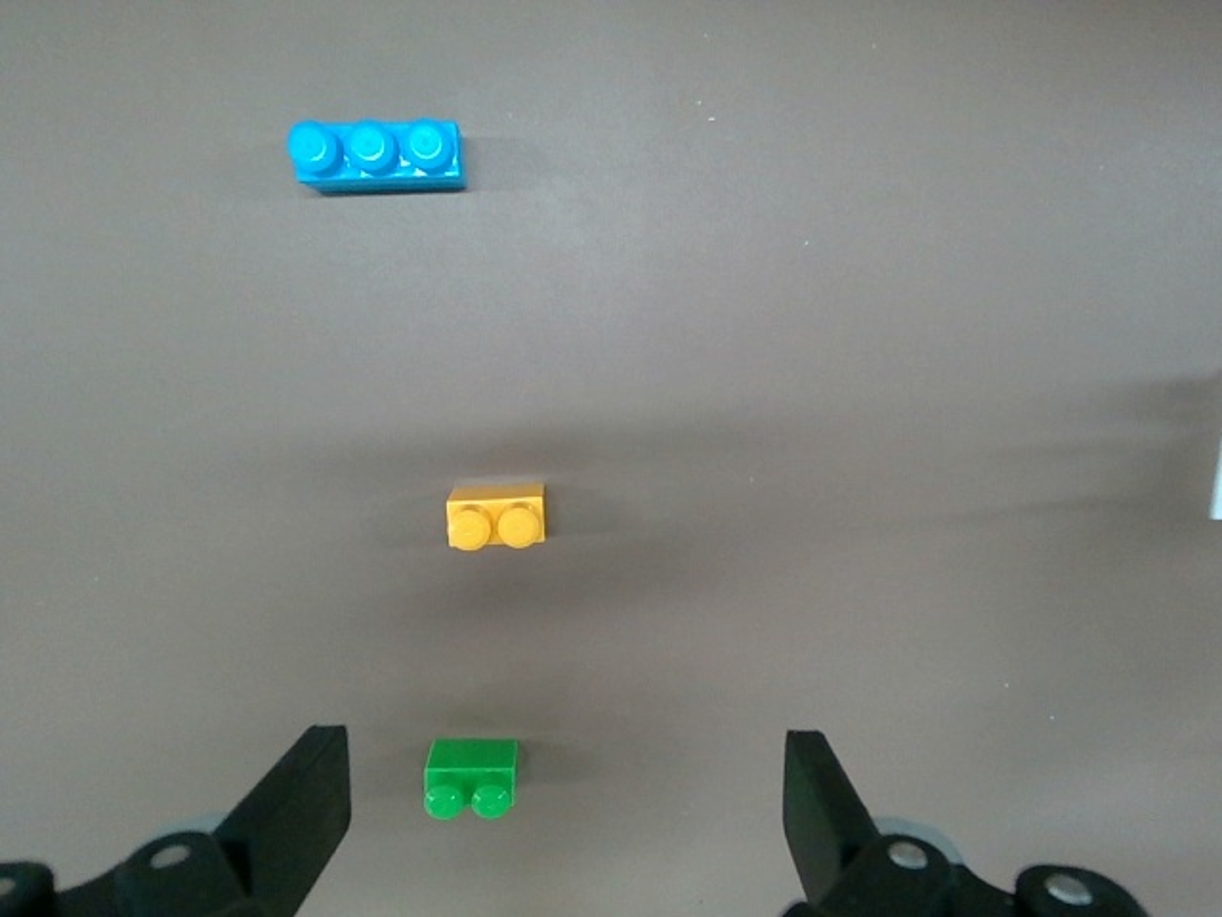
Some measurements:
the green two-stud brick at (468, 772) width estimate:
2.5 in
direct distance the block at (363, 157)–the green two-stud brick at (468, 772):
16.0 in
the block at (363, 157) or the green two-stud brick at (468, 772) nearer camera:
the block
